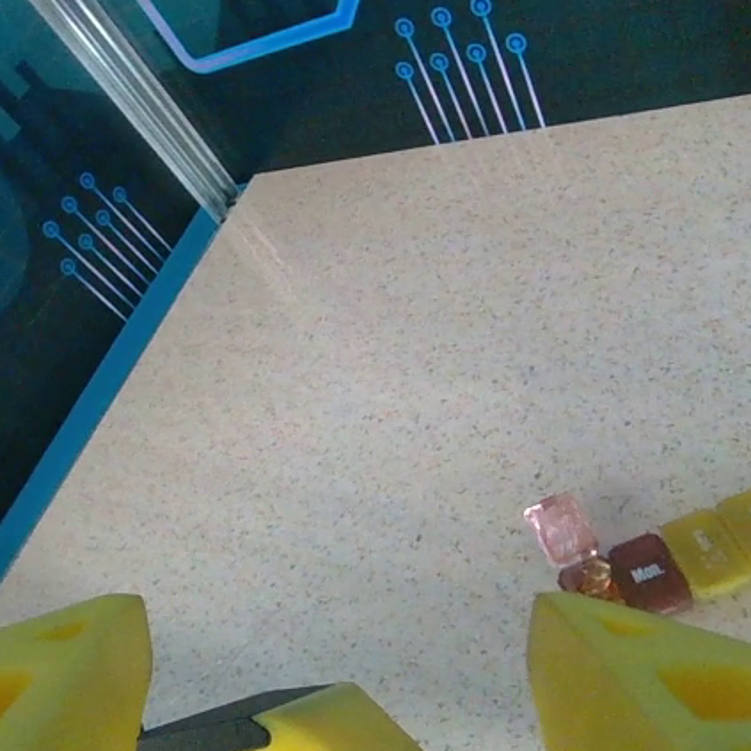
- In the real world, how wide is the yellow box at column 711, row 560 (millimetres)?
- Approximately 28 mm.
- whats closer to the camera the blue strip at column 100, row 393 or the yellow box at column 711, row 560
- The yellow box.
- Along whichever side is longest, how long is the yellow box at column 711, row 560 (millimetres)?
- Approximately 40 mm.
- Distance, the blue strip at column 100, row 393 to the yellow box at column 711, row 560 (millimetres)?
- Approximately 617 mm.
